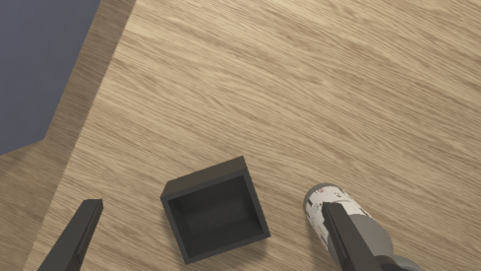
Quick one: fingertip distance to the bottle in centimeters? 22.9
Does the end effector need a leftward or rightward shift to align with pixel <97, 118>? left
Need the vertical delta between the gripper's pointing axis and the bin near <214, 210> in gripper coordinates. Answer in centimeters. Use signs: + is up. -21.0
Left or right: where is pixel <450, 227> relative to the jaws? right
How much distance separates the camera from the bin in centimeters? 44.9
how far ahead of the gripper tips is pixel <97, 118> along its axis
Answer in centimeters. 26.9
